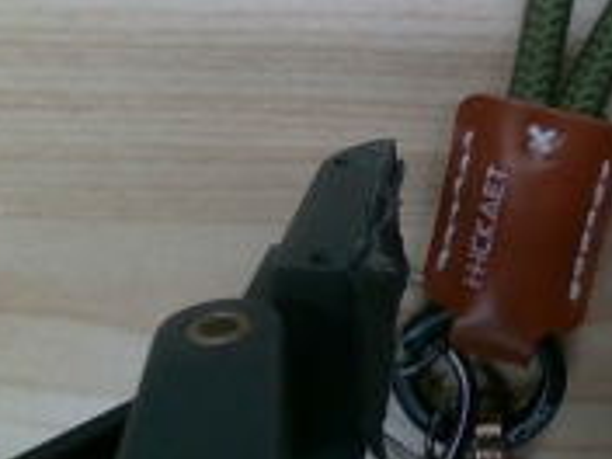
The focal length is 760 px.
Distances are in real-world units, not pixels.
The estimated distance from pixel [189, 401] to pixel [509, 325] is 5.9cm.
The distance separating pixel [140, 446] and pixel [551, 311] is roughly 6.6cm.
Along the camera's viewing axis, pixel [102, 50] is 12.8cm out.
The camera depth at pixel [140, 446] is 6.0cm.
Seen from the camera, pixel [453, 189] lies at a depth of 10.9cm.
